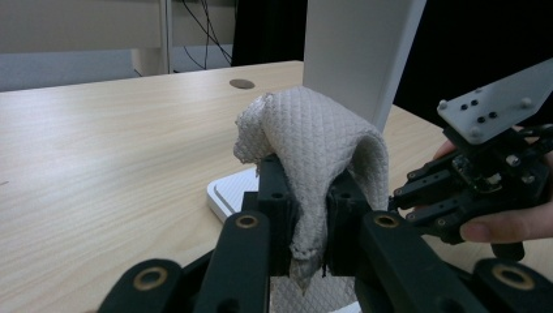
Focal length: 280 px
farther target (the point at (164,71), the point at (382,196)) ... point at (164,71)
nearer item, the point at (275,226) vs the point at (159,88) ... point at (275,226)
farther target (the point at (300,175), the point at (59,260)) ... point at (59,260)
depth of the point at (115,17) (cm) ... 139.2
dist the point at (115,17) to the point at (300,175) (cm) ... 168.3
